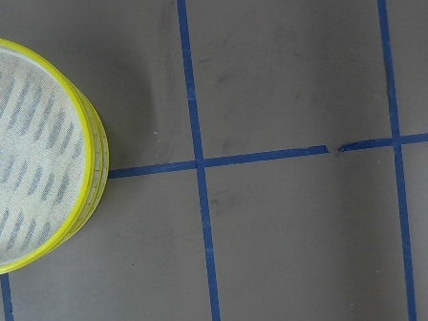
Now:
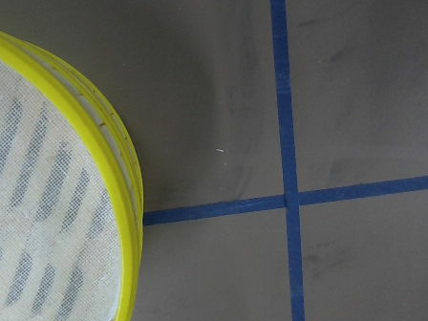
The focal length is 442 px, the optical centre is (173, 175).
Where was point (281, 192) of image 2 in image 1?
[193, 158]
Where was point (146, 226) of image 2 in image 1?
[111, 179]
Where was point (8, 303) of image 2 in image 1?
[28, 193]
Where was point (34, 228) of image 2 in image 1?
[45, 152]
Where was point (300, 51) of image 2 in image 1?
[200, 76]
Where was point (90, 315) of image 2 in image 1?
[71, 201]
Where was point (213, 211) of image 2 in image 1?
[152, 170]
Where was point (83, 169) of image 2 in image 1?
[71, 121]
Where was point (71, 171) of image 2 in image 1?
[65, 122]
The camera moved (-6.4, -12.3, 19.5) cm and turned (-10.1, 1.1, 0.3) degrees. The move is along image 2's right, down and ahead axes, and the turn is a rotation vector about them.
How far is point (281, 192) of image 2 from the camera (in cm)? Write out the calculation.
Same point in image 1: (193, 158)
Lens distortion: small
Without the rotation = (193, 158) rotated by (10.1, -1.1, -0.3) degrees = (185, 79)
Shift in y = 79 - 192 = -113 px
Pixels from centre = 79 - 175 = -96 px
Depth = (focal length · move down - pixels from centre · move ahead) / shift = (442 · (-12.3) - (-96) · 19.5) / (-113) = (-5436.6 - (-1872)) / (-113) = -3564.6 / (-113) = 31.5 cm
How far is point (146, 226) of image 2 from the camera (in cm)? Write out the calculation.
Same point in image 1: (111, 179)
Lens distortion: small
Without the rotation = (111, 179) rotated by (10.1, -1.1, -0.3) degrees = (101, 101)
Shift in y = 101 - 226 = -125 px
Pixels from centre = 101 - 175 = -74 px
Depth = (focal length · move down - pixels from centre · move ahead) / shift = (442 · (-12.3) - (-74) · 19.5) / (-125) = (-5436.6 - (-1443)) / (-125) = -3993.6 / (-125) = 31.9 cm
